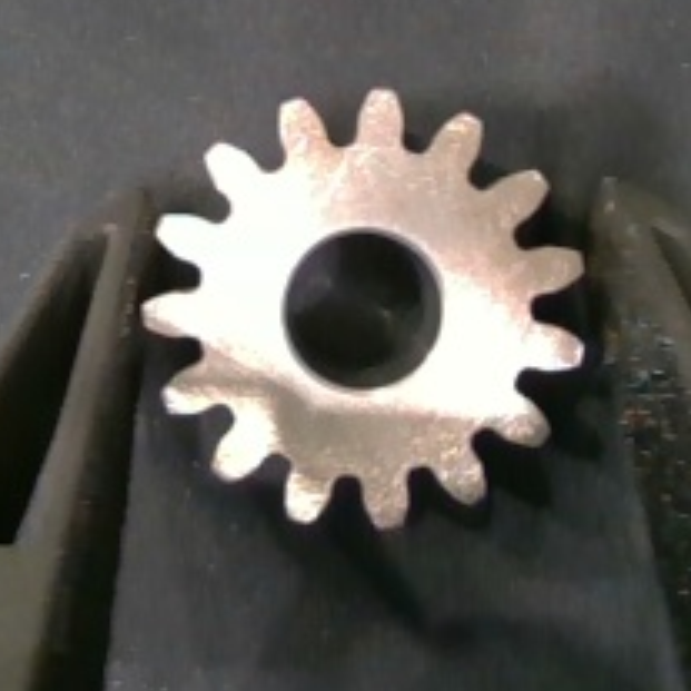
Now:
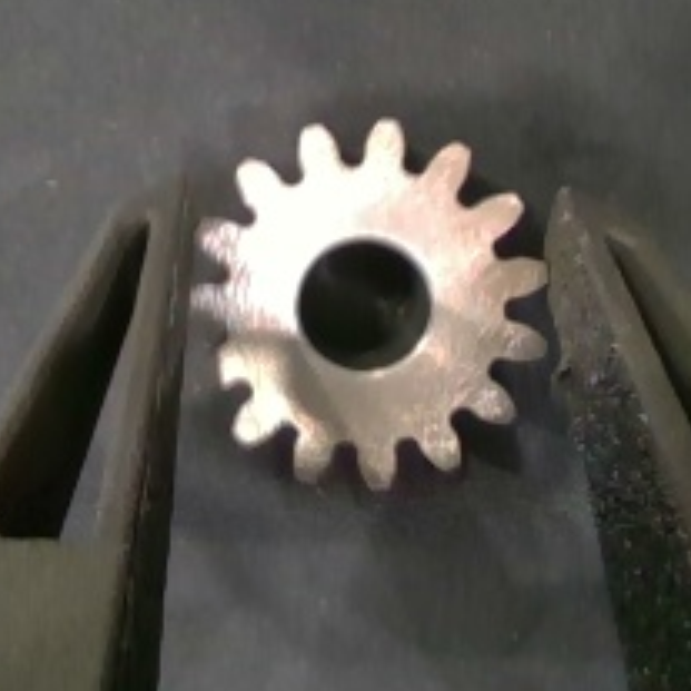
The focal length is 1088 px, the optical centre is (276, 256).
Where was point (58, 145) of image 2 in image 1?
[33, 232]
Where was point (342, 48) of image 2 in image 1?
hidden
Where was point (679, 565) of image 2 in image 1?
on the gripper
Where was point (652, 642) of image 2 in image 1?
on the gripper
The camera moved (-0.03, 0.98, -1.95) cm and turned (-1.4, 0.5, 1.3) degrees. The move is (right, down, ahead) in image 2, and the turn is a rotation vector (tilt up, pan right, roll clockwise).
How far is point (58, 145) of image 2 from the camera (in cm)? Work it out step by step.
Match in image 1: (33, 232)
Lens distortion: small
Corrected for the turn = (33, 232) rotated by (1.4, -0.5, -1.3) degrees = (22, 211)
Shift in y = 211 - 145 = 66 px
Pixels from centre = 211 - 256 = -45 px
Depth = (focal length * move down - pixels from centre * move ahead) / shift = (1088 * 0.98 - (-45) * (-1.95)) / 66 = (1066.24 - 87.75) / 66 = 978.49 / 66 = 14.8 cm
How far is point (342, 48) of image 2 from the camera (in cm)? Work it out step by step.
Match in image 1: hidden, so can't triangulate
Estimated depth: about 14.7 cm
